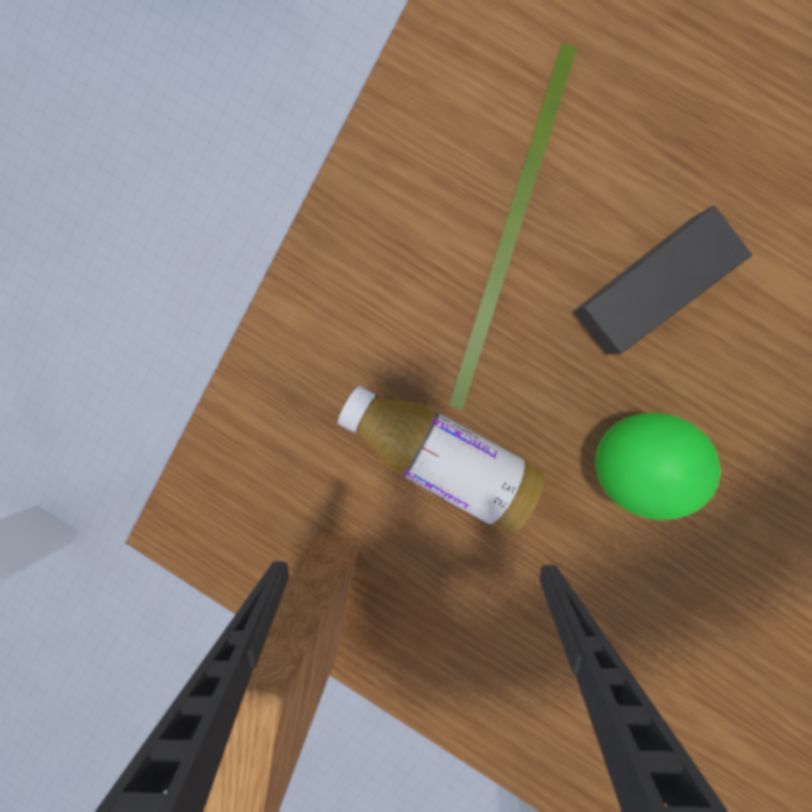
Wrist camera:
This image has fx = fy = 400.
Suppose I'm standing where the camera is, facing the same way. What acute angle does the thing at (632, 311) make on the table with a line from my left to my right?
39°

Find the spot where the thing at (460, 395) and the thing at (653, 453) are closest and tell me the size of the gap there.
9 centimetres

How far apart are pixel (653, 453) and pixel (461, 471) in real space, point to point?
11 centimetres

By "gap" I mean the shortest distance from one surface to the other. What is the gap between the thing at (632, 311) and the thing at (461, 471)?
9 centimetres

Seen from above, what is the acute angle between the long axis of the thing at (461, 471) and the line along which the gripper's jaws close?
28°

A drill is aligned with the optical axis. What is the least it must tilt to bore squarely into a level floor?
9°

